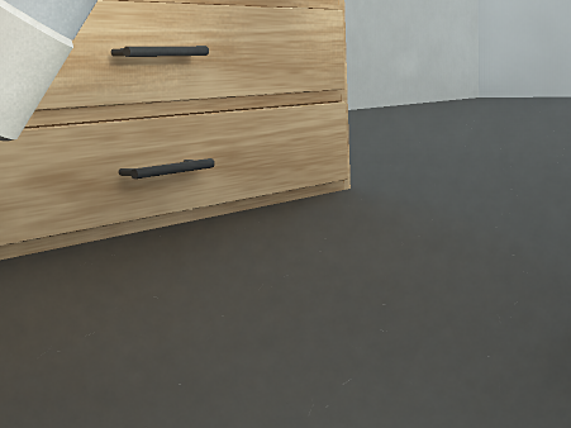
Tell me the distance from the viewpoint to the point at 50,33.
The depth is 49.9 cm.
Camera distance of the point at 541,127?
It's 253.6 cm away.
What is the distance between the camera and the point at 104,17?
It's 106.8 cm away.
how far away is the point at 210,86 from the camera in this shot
Its depth is about 119.7 cm.
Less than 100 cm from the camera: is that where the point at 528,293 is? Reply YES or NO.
YES
